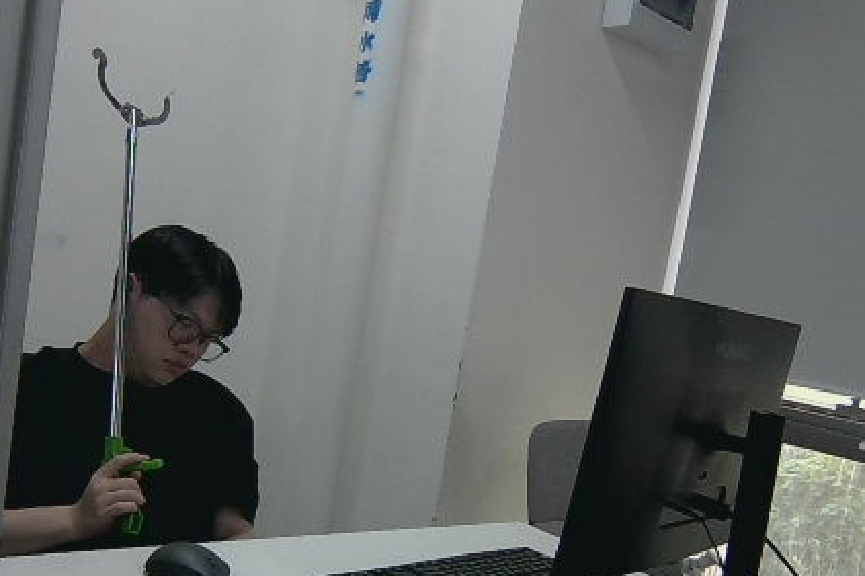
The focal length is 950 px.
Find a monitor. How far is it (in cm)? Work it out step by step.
Pixel: (685, 433)
Edges: (656, 569), (716, 307)
Span in the image = √((716 - 656)² + (569 - 307)²) = 269 px
Real span ≈ 31.6 cm
Distance from the camera = focal length · real span / span in the image = 950 · 31.6 / 269 = 111.6 cm
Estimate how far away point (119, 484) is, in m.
1.237
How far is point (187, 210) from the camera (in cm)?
255.1
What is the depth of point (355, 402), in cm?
262.0
